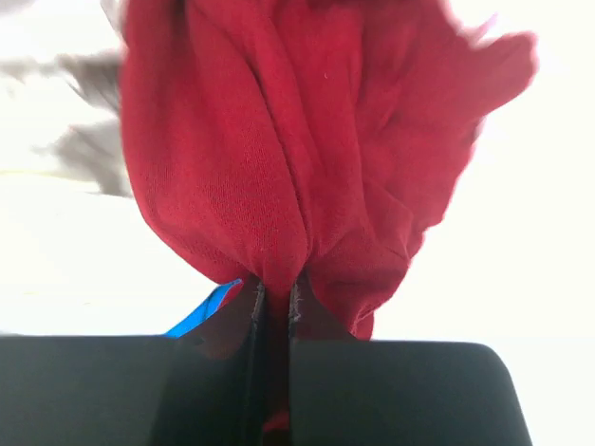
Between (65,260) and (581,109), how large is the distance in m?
0.50

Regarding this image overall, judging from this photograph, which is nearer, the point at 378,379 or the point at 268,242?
the point at 378,379

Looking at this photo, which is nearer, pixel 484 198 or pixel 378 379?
pixel 378 379

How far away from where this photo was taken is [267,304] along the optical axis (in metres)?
0.10

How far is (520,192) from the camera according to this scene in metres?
0.35

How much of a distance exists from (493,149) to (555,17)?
5.53 inches

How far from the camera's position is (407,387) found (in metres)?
0.03

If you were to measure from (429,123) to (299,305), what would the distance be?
0.19m

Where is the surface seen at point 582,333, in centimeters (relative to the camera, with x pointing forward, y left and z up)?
(34.5, -26.7, -10.4)

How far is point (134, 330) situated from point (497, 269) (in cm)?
34.3

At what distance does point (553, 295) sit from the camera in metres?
0.35

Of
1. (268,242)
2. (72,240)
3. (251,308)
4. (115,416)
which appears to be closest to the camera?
(115,416)

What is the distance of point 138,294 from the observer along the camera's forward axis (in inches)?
13.33

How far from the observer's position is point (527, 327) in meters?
0.35

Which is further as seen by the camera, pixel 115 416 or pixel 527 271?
pixel 527 271

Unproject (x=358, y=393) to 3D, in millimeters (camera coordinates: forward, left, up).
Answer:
(31, -5, -14)

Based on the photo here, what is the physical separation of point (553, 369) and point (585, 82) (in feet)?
0.90

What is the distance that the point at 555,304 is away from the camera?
13.63 inches

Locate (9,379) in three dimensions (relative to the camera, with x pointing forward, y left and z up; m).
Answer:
(0.032, 0.025, -0.013)

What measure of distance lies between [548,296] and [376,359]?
39.2cm

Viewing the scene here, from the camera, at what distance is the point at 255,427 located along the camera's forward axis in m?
0.07

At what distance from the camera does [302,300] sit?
0.10m

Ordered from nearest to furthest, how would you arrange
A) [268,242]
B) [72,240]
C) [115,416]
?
[115,416]
[268,242]
[72,240]
